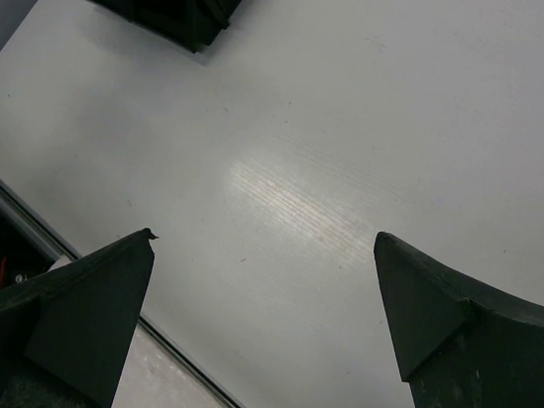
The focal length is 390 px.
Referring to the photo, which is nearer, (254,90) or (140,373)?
(140,373)

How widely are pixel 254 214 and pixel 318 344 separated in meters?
0.141

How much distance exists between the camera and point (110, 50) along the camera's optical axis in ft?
1.761

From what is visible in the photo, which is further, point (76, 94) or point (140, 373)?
point (76, 94)

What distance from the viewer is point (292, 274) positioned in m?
0.380

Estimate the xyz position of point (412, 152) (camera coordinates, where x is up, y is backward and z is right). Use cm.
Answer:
(5.0, -37.2, 13.6)

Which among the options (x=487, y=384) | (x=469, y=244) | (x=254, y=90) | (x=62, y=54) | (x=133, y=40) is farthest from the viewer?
(x=62, y=54)

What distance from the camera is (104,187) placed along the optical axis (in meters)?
0.479

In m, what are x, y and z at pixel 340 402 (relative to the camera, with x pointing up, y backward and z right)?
(-0.172, -0.339, 0.059)

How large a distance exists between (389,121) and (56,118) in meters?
0.444

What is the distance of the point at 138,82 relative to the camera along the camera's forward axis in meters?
0.505

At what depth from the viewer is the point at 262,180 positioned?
16.31 inches

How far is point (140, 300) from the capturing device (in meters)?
0.140

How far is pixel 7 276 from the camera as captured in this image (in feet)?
1.566

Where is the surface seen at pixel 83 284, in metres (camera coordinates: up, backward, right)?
(-0.021, -0.100, -0.048)

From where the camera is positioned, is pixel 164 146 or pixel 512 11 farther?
pixel 164 146

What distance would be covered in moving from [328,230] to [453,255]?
11.3 centimetres

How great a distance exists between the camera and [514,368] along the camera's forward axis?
2.43 inches

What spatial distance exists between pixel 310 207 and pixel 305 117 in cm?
10.0

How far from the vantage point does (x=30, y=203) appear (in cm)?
51.2

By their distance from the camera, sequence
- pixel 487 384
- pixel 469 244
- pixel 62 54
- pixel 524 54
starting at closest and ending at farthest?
1. pixel 487 384
2. pixel 469 244
3. pixel 524 54
4. pixel 62 54

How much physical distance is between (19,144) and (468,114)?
0.575 meters

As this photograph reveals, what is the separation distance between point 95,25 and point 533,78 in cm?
56.4
